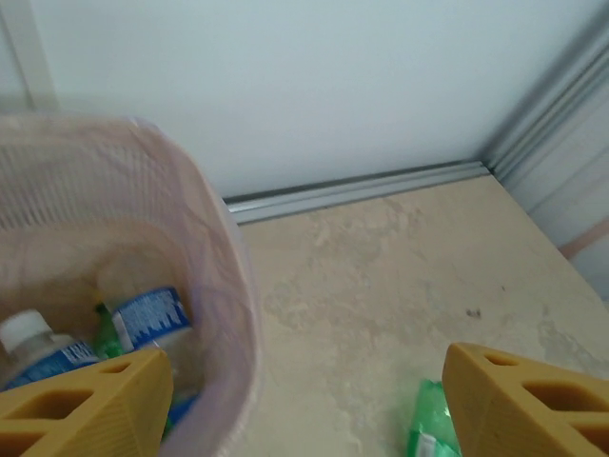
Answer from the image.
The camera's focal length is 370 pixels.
Query: Would a move to the left bring the gripper in line with the bin at <224, 286>?
Result: yes
Query: What's the approach distance from the fingertips to the bin at <224, 286>? Tell me briefly.
Result: 4.6 in in the pointing direction.
